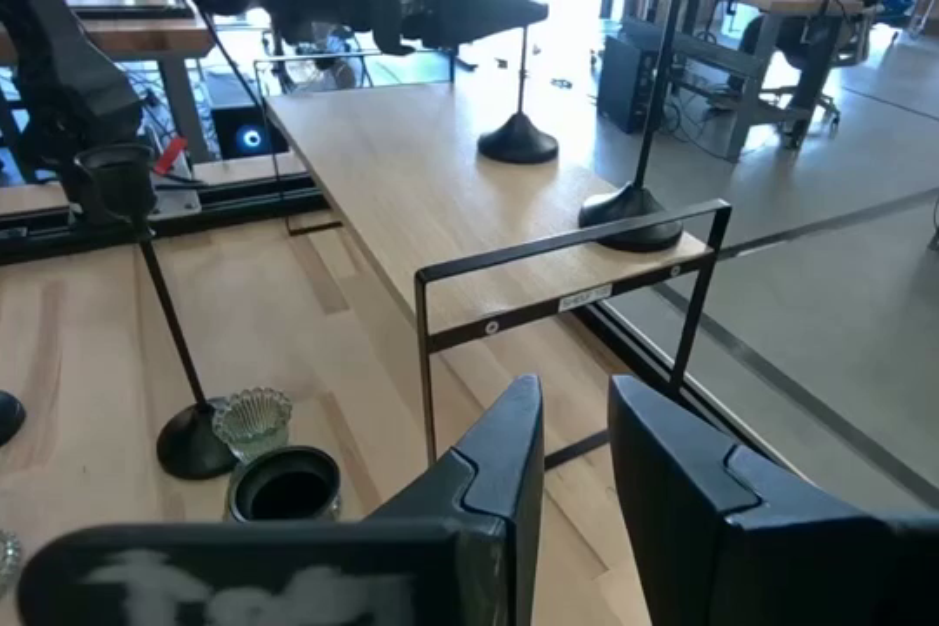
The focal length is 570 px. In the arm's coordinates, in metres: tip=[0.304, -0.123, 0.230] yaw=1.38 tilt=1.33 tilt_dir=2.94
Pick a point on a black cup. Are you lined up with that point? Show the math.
Black cup: at (286, 486)
Going straight down, the gripper lands: below the image
Gap right in the image ≈ -0.089 m
Gap up in the image ≈ 0.041 m
Image right, in the arm's axes = (cos(yaw), sin(yaw)) = (cos(1.38), sin(1.38)) = (0.190, 0.982)
Image up, in the arm's axes = (-sin(yaw), cos(yaw)) = (-0.982, 0.190)
Move = gap right · image right + gap up · image up = -0.089 · (0.190, 0.982) + 0.041 · (-0.982, 0.190) = (-0.057, -0.080) m
Target = tip + move = (0.304, -0.123) + (-0.057, -0.080) = (0.247, -0.203) m
Distance to move = √((-0.057)² + (-0.080)²) = 0.098 m
Lined up (within 0.02 m)? 0.098 ≥ 0.02, so no
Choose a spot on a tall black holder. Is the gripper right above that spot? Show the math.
Tall black holder: at (519, 145)
Going straight down, the gripper lands: below the image
Gap right in the image ≈ -0.020 m
Gap up in the image ≈ 0.372 m
Image right, in the arm's axes = (cos(yaw), sin(yaw)) = (cos(1.38), sin(1.38)) = (0.190, 0.982)
Image up, in the arm's axes = (-sin(yaw), cos(yaw)) = (-0.982, 0.190)
Move = gap right · image right + gap up · image up = -0.020 · (0.190, 0.982) + 0.372 · (-0.982, 0.190) = (-0.369, 0.051) m
Target = tip + move = (0.304, -0.123) + (-0.369, 0.051) = (-0.065, -0.072) m
Distance to move = √((-0.369)² + 0.051²) = 0.373 m
Lined up (within 0.02 m)? 0.373 ≥ 0.02, so no
